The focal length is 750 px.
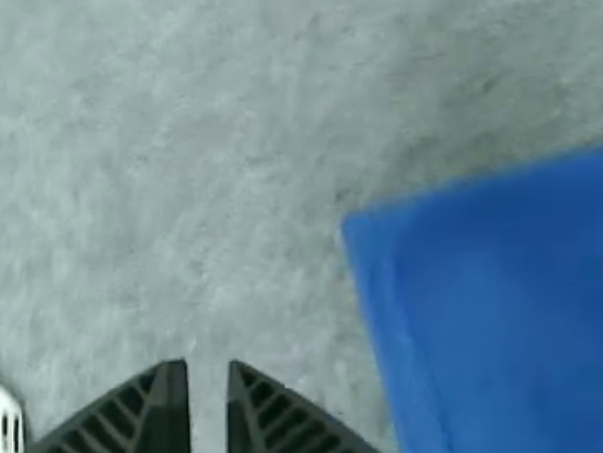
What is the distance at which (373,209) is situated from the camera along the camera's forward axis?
329 mm

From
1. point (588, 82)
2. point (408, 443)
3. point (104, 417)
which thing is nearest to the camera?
point (104, 417)

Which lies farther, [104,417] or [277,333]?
[277,333]

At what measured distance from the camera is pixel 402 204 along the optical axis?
324 mm

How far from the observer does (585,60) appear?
0.34m

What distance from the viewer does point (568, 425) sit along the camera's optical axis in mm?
295

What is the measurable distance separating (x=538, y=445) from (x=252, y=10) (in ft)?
0.75

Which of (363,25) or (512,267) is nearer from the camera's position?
(512,267)

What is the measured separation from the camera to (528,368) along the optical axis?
0.30m

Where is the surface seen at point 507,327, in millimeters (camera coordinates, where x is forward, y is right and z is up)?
(308, 81, -40)

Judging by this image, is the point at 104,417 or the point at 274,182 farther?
the point at 274,182

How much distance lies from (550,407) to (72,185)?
0.23 m

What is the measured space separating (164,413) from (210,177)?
0.766 feet

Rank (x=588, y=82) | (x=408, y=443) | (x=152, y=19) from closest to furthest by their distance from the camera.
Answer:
(x=408, y=443) < (x=588, y=82) < (x=152, y=19)

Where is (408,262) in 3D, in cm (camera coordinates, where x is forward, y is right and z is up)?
(31.9, 4.5, -1.5)

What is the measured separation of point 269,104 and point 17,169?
12.7 cm

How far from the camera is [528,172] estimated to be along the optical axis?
1.052 feet

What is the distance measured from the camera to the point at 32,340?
33.7 centimetres

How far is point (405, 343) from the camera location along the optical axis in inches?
12.34

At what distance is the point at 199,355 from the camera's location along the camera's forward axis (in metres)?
0.33

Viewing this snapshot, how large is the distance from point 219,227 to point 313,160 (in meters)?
0.05

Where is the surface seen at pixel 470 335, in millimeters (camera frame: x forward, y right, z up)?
(310, 68, -44)

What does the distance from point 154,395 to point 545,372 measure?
21.8 cm
